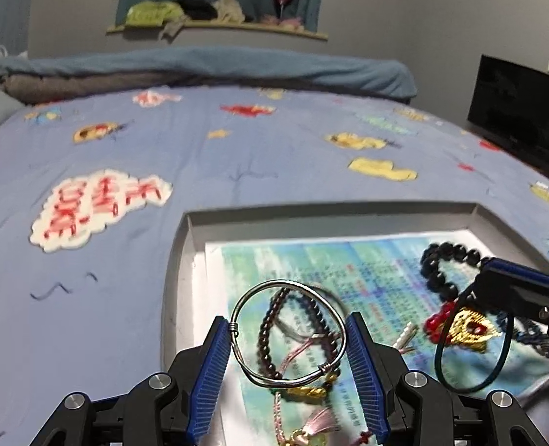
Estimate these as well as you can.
- At what distance from the camera does the spot at (101, 153) appear? Report lengths in cm. Round it.
- 39 centimeters.
- Distance from camera: which is greater, the spot at (452, 290) or the spot at (131, 350)?
- The spot at (452, 290).
- Kindly provide the distance between the spot at (131, 350) and the spot at (248, 314). Report lengths in cm. Round it.
- 7 centimeters.
